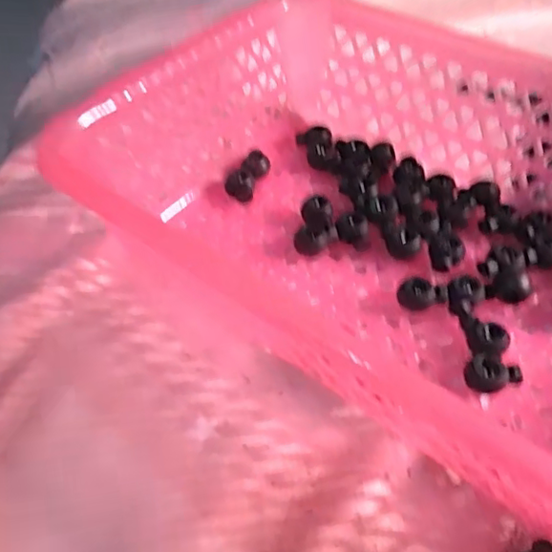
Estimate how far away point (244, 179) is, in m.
0.346
